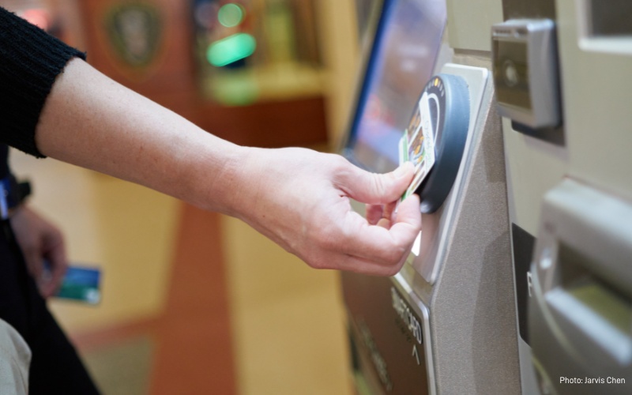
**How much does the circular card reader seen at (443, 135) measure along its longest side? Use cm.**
11.0 centimeters

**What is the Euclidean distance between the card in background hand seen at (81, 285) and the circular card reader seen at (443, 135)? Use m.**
0.717 meters

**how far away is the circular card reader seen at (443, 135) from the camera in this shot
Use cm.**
73.6 centimeters

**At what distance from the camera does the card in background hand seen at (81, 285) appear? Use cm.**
128.6 centimeters

